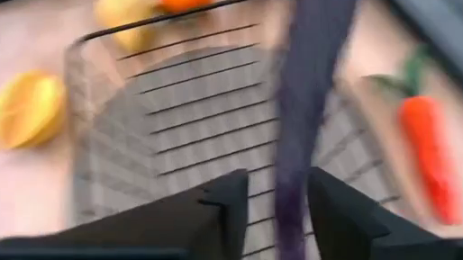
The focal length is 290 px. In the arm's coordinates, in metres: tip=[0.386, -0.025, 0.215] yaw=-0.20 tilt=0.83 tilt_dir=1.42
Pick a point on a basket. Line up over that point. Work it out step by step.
Basket: pixel (165, 107)
Spot straight below the gripper: (265, 250)
Gap right in the image ≈ -0.126 m
Gap up in the image ≈ 0.177 m
Image right, in the arm's axes = (cos(yaw), sin(yaw)) = (cos(-0.20), sin(-0.20)) = (0.980, -0.199)
Image up, in the arm's axes = (-sin(yaw), cos(yaw)) = (0.199, 0.980)
Move = gap right × image right + gap up × image up = -0.126 × (0.980, -0.199) + 0.177 × (0.199, 0.980) = (-0.088, 0.199) m
Goal = tip + move = (0.386, -0.025) + (-0.088, 0.199) = (0.298, 0.174) m
Distance to move = √((-0.088)² + 0.199²) = 0.218 m
Lined up already (within 0.02 m)? 0.218 ≥ 0.02, so no
